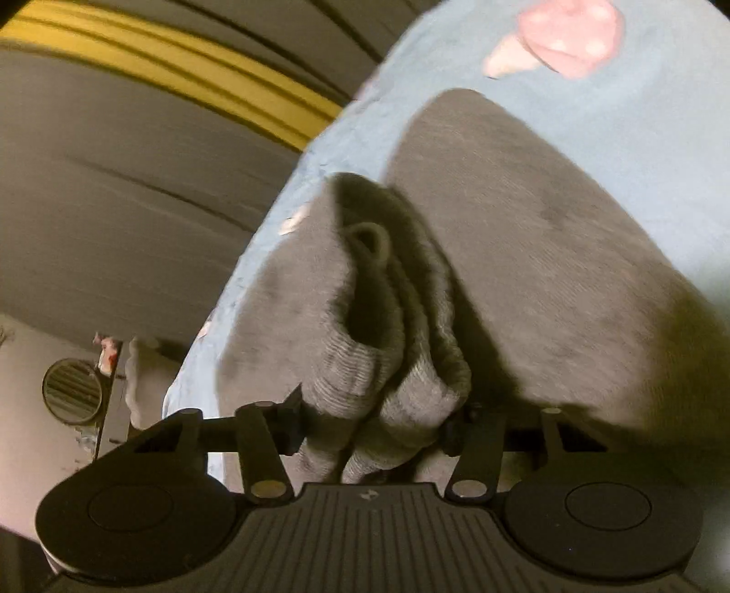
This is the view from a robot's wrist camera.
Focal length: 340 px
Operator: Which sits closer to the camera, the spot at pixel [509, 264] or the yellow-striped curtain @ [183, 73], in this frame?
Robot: the spot at pixel [509, 264]
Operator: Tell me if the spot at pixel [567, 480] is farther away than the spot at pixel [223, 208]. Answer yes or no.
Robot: no
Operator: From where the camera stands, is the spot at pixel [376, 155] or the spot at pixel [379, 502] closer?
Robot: the spot at pixel [379, 502]
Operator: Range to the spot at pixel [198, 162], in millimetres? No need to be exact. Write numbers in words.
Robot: one thousand thirty-five millimetres
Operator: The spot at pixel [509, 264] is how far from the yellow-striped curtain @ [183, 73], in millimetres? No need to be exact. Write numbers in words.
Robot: one thousand one hundred ninety-one millimetres
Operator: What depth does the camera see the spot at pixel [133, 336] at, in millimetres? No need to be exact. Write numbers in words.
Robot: one thousand five hundred seventy-six millimetres
